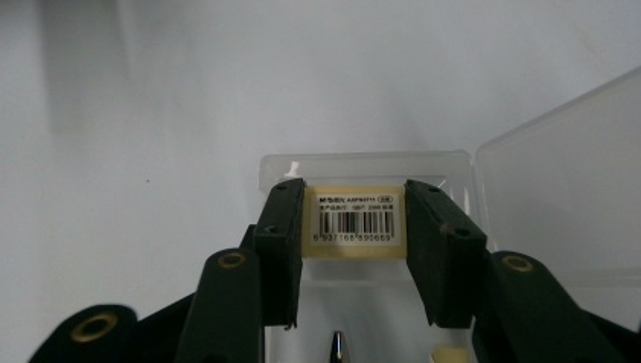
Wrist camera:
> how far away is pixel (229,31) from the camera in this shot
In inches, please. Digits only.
6.4
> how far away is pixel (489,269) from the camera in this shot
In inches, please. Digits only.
2.5
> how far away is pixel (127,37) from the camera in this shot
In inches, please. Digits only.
6.5
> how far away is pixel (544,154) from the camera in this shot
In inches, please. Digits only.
4.2
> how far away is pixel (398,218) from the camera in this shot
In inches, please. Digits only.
3.4
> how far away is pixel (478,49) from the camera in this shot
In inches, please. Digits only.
5.8
